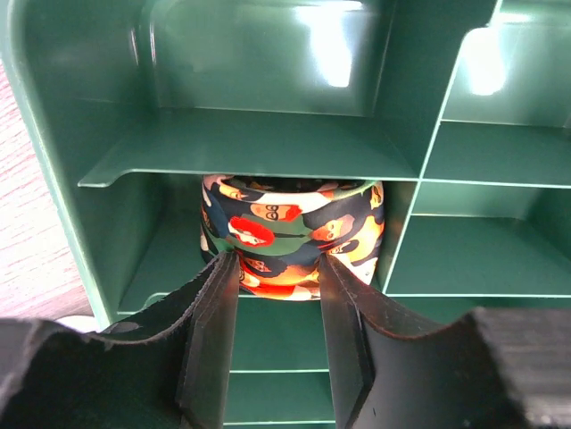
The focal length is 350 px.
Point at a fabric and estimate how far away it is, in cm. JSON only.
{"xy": [278, 222], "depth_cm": 12.3}
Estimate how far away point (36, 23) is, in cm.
8.9
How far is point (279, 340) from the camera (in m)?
0.201
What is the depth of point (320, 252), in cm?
13.3
